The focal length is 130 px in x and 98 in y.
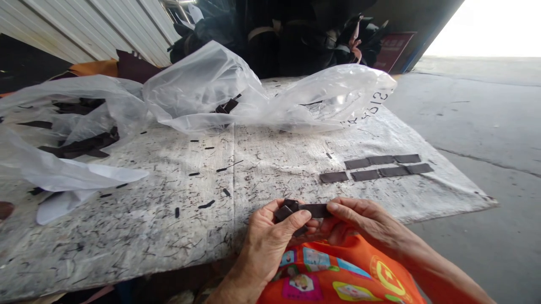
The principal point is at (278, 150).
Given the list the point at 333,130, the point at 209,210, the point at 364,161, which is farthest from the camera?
the point at 333,130

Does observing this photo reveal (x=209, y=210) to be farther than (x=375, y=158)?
No

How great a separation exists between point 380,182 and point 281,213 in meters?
0.206

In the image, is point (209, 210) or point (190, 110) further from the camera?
point (190, 110)

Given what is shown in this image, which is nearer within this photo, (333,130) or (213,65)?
(213,65)

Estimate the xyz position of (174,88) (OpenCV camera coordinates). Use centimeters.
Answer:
(-18.6, -14.7, 23.7)

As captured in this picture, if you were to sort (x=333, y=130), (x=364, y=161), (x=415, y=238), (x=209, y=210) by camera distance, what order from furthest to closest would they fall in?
(x=333, y=130), (x=364, y=161), (x=209, y=210), (x=415, y=238)

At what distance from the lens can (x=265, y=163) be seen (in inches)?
10.80

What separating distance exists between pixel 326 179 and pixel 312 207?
8.4 cm

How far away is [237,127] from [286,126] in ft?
0.444

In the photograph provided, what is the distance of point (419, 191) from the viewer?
0.245 metres

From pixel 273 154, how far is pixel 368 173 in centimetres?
19.9

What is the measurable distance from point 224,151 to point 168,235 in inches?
7.81

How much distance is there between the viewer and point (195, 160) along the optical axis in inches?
10.87

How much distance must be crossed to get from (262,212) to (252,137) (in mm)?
215

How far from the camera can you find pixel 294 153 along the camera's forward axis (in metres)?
0.290

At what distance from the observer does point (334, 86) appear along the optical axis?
0.781 feet

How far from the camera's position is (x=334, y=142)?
306 millimetres

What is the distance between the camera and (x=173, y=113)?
27.5 centimetres

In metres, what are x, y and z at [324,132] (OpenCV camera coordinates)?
(0.115, -0.059, 0.329)

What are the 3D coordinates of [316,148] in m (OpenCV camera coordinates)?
(0.086, -0.006, 0.297)

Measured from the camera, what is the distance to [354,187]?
0.248m

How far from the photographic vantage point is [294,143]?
0.308 m
